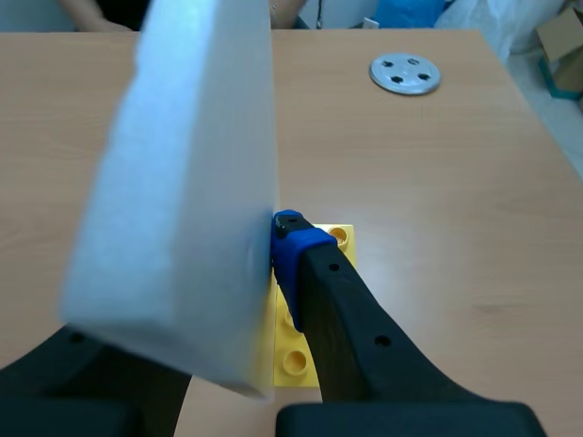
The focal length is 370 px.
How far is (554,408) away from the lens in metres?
0.228

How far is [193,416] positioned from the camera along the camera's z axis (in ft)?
0.711

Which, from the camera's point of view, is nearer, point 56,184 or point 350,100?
point 56,184

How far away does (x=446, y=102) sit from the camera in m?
0.387

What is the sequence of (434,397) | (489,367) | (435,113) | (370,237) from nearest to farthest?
(434,397), (489,367), (370,237), (435,113)

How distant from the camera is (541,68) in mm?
1647

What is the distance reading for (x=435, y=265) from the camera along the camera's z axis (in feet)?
0.917

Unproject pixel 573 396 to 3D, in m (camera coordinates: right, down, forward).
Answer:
(0.181, 0.115, 0.232)

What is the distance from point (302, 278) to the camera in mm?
102

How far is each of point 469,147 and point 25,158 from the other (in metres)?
0.405

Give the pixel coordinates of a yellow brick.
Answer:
[300,348]

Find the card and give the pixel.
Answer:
(178, 179)

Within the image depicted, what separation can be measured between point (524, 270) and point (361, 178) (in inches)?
5.79

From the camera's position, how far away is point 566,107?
59.14 inches

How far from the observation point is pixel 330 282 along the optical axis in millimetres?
84

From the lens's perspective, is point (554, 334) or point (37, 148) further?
point (37, 148)

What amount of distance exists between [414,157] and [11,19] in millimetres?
906

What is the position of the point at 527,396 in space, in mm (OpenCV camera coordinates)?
(151, 113, 231)

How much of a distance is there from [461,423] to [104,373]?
57mm
